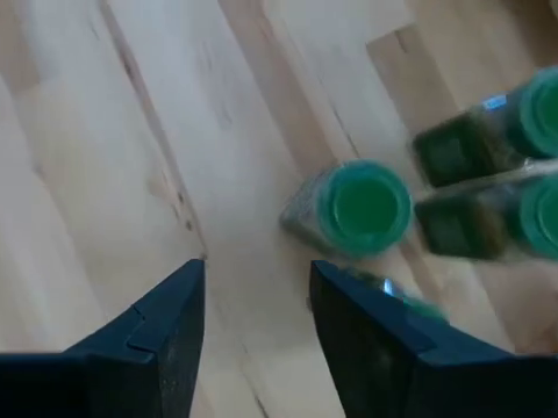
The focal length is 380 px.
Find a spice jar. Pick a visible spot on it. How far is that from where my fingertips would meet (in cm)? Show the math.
Where the fingertips would meet: pixel (260, 275), depth ≈ 10.9 cm
Spice jar: pixel (513, 221), depth ≈ 18.2 cm
Ahead = object depth − fingertip depth = 18.2 − 10.9 = 7.3 cm
Right of the fingertips ≈ 13.1 cm
Down from the fingertips ≈ -1.4 cm
Straight-line distance = √(ahead² + right² + down²) = √(7.3² + 13.1² + (-1.4)²) = 15.1 cm
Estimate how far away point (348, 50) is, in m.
0.29
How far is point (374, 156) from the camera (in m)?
0.28
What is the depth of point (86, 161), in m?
0.28
